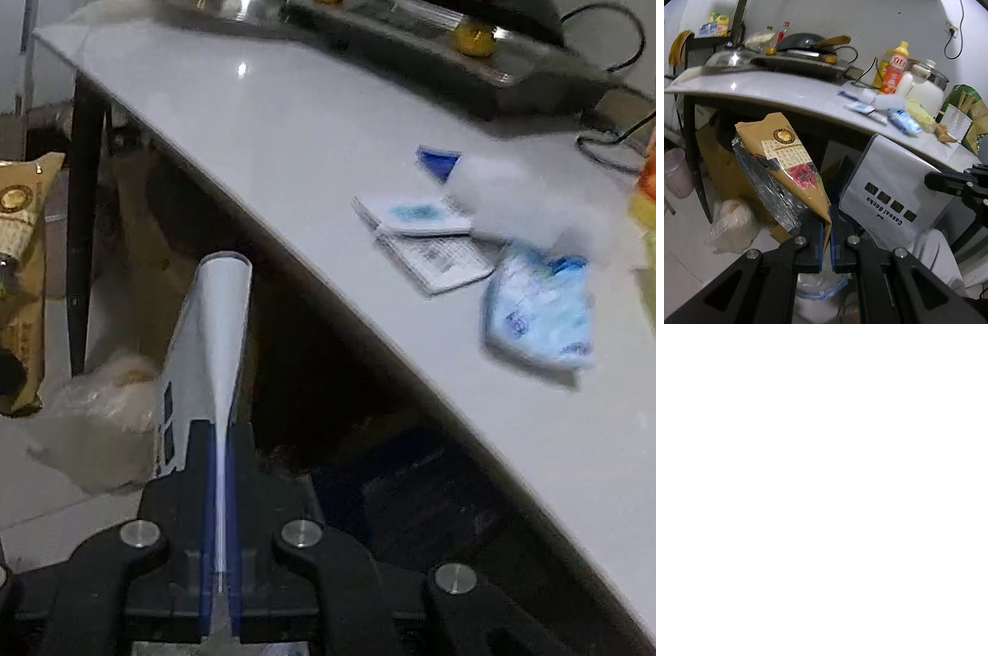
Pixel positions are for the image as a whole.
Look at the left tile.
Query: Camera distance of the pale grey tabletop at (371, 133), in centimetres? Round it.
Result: Approximately 37 centimetres.
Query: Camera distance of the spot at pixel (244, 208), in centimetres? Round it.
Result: Approximately 26 centimetres.
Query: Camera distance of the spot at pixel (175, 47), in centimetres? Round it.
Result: Approximately 49 centimetres.
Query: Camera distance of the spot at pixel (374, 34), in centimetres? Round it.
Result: Approximately 47 centimetres.
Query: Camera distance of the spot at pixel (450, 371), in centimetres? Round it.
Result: Approximately 20 centimetres.
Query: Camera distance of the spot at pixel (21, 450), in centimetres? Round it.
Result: Approximately 82 centimetres.
